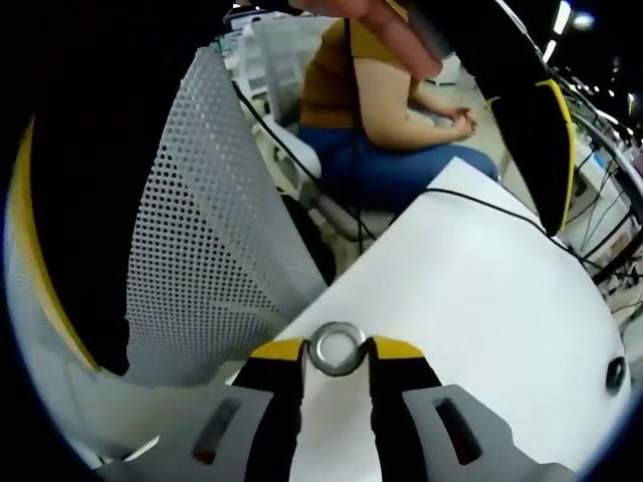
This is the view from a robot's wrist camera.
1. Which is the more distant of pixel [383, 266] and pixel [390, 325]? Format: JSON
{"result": "pixel [383, 266]"}
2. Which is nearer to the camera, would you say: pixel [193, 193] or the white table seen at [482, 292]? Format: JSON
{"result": "pixel [193, 193]"}
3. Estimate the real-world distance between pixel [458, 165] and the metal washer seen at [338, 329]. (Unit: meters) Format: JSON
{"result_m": 0.237}
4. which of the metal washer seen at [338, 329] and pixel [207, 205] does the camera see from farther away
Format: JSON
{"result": "metal washer seen at [338, 329]"}
